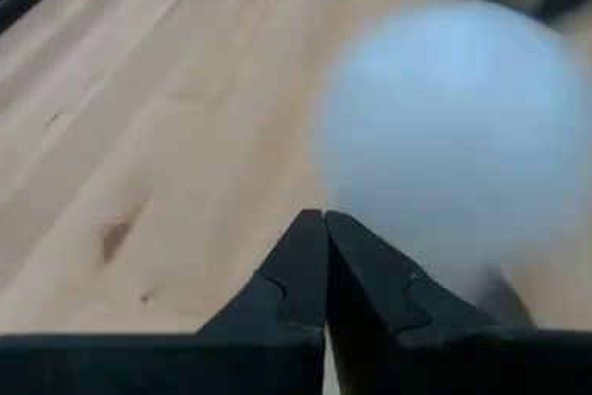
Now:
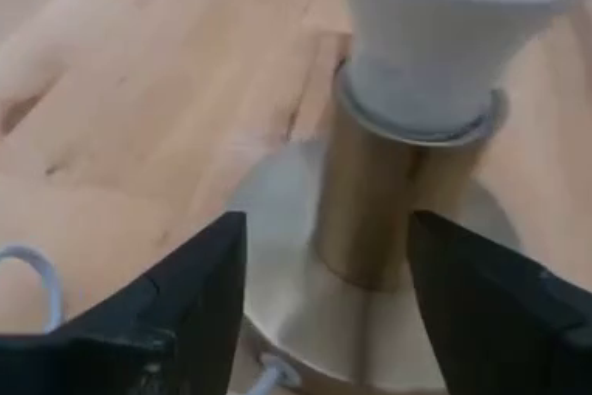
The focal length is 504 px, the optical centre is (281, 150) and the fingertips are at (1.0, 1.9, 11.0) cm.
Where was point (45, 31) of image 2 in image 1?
[132, 150]
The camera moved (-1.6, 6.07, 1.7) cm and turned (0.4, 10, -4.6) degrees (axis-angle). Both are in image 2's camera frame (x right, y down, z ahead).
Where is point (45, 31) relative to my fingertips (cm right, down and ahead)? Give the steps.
Same point in image 1: (132, 150)
Lens distortion: small
Corrected for the turn = (132, 150) rotated by (-0.4, -10, 4.6) degrees = (31, 137)
Parallax in y = 137 - 31 = 106 px
Pixels from centre = 137 - 150 = -13 px
Depth = (focal length × move down - pixels from centre × move ahead) / parallax = (504 × 6.07 - (-13) × 1.7) / 106 = (3059.28 - (-22.1)) / 106 = 3081.38 / 106 = 29.1 cm
Right of the camera = (x - centre x) × depth / focal length = (45 - 281) × 29.1 / 504 = -13.6 cm
Down from the camera = (y - centre y) × depth / focal length = (31 - 150) × 29.1 / 504 = -6.9 cm
Offset = (right, down, depth) - fingertips = (-13.6, -6.9, 29.1) - (1.0, 1.9, 11.0) = (-14.6, -8.8, 18.1) cm
Between the fingers? no
